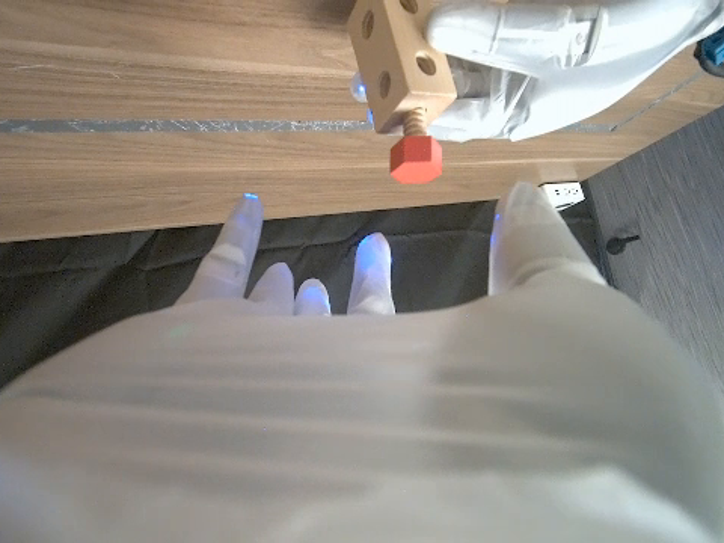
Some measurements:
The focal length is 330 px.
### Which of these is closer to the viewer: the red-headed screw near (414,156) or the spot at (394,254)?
The red-headed screw near (414,156)

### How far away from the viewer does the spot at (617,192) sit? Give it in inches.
Around 69.1 inches

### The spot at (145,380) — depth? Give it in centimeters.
Around 5.9 centimeters

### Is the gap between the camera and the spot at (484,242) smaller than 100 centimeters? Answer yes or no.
Yes

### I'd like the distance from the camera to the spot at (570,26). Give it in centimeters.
Around 16.3 centimeters

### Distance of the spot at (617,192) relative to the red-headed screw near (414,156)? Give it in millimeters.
Around 2045 millimeters

